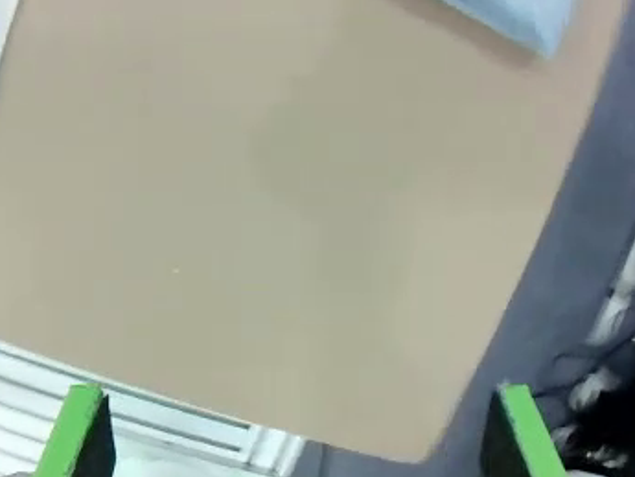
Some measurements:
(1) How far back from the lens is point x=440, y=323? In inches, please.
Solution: 21.8 in
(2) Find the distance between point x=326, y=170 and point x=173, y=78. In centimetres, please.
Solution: 13.2 cm
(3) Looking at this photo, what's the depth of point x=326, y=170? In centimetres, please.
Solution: 50.1 cm
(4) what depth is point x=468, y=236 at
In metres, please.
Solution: 0.538 m
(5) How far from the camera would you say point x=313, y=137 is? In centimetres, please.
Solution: 49.2 cm
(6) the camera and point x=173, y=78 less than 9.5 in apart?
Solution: no
